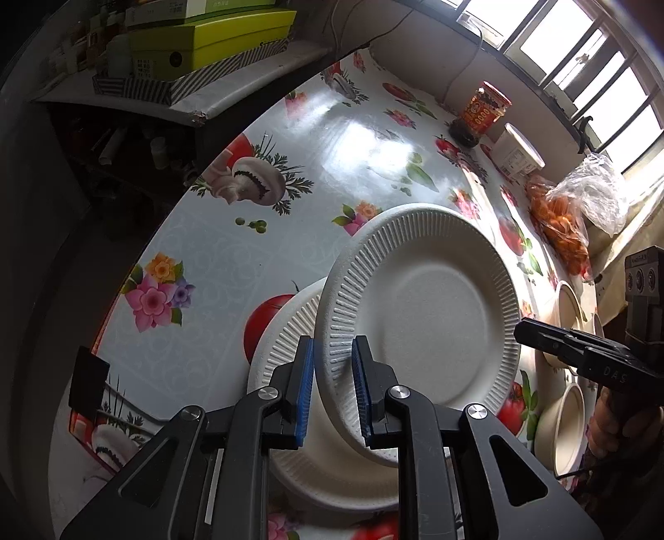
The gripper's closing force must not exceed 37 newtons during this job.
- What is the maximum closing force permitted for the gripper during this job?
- The maximum permitted closing force is 37 newtons.
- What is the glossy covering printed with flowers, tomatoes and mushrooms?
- A tablecloth
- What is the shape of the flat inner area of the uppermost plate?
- The flat inner area of the uppermost plate is round.
- checking depth order, the white tub at x=518, y=154 or the white ribbed paper plate at x=431, y=316 nearer the camera? Tell me briefly.
- The white ribbed paper plate is closest.
- quick q: point x=389, y=328 farther from cam than point x=455, y=455? Reply YES or NO.
- YES
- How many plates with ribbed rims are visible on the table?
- There are two plates with ribbed rims visible on the table.
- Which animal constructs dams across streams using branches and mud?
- The beaver constructs dams across streams using branches and mud.
- Report the depth value at the patterned tablecloth at x=232, y=266. Tell me briefly.
- It's 7 inches away.
- The red-labelled jar at x=483, y=112 and the white ribbed paper plate at x=431, y=316: distance? Tell me briefly.
- ~16 inches
